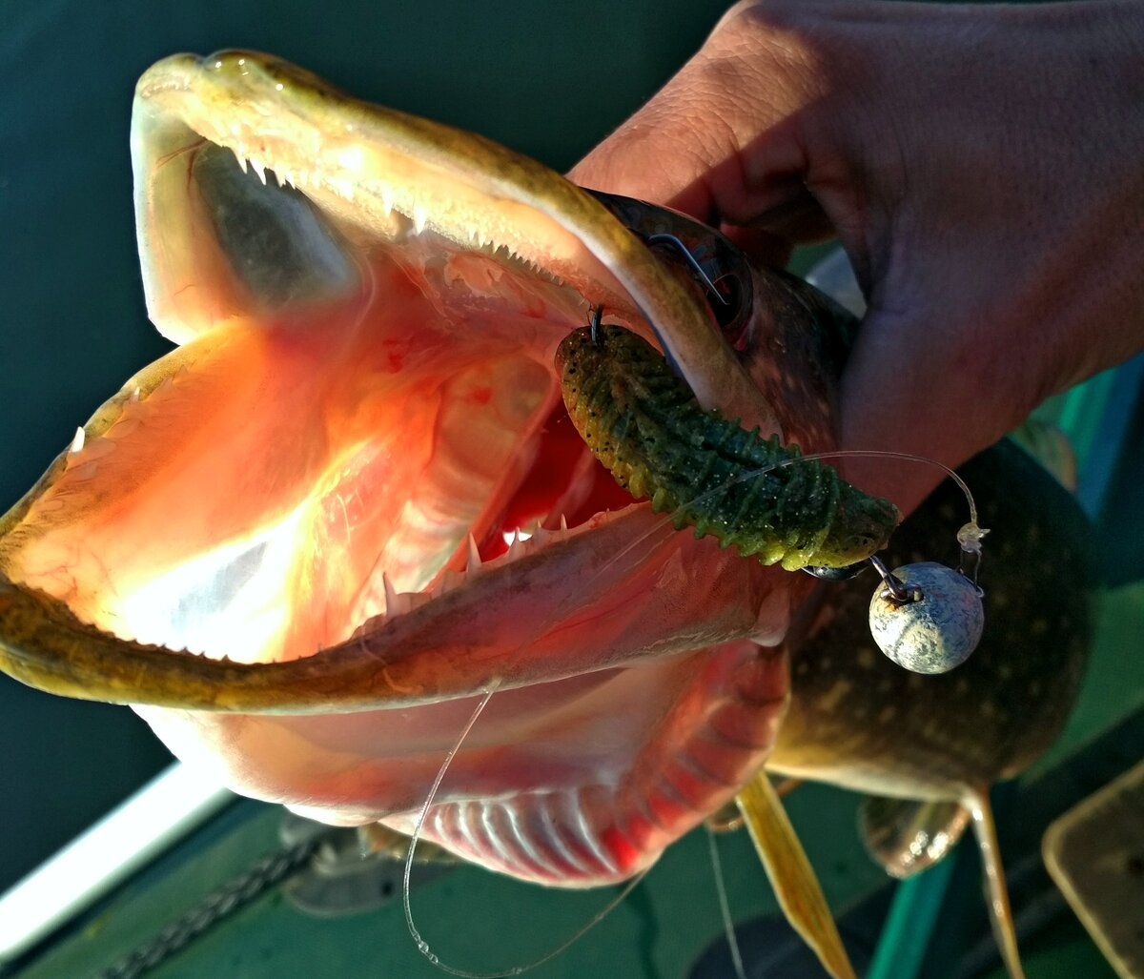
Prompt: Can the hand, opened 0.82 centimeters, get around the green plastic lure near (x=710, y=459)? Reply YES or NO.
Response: NO.

